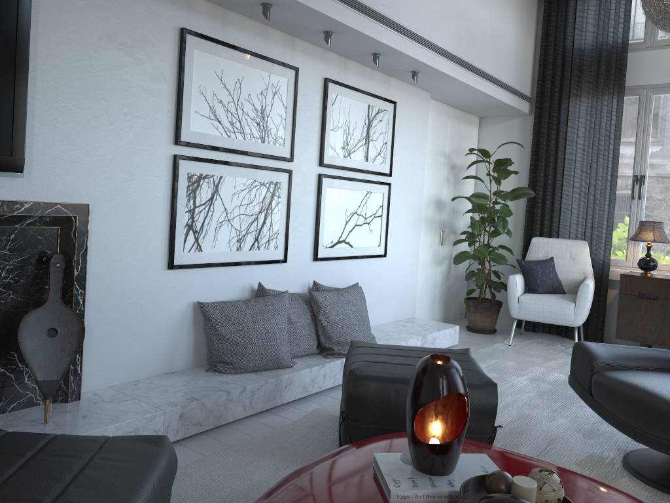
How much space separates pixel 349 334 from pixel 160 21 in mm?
1834

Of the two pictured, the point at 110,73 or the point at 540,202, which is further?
the point at 540,202

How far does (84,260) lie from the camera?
7.34ft

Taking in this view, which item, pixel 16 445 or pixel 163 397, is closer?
pixel 16 445

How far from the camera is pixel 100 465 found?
1268 mm

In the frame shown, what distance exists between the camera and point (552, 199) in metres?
4.93

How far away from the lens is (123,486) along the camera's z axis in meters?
1.20

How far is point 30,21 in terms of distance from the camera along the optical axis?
1968 mm

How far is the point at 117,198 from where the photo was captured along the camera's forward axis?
2.41 meters

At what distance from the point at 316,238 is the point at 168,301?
42.0 inches

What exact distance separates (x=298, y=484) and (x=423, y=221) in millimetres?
3480

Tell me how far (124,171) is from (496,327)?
3.71 metres

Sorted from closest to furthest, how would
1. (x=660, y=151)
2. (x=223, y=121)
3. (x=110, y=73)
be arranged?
(x=110, y=73) < (x=223, y=121) < (x=660, y=151)

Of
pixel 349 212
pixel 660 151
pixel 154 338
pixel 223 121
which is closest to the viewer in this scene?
pixel 154 338

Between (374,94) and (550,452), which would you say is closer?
(550,452)

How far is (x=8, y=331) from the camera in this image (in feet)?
6.80

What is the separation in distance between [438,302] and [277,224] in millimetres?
2343

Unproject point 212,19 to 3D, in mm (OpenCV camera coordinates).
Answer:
(-580, -986, 2740)

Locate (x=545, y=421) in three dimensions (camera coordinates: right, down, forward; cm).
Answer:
(101, 93, 278)

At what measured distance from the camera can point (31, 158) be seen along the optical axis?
2.12 metres

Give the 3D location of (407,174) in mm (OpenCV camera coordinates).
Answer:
(539, -396, 4280)

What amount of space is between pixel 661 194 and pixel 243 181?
135 inches

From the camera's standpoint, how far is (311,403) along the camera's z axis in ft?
9.34
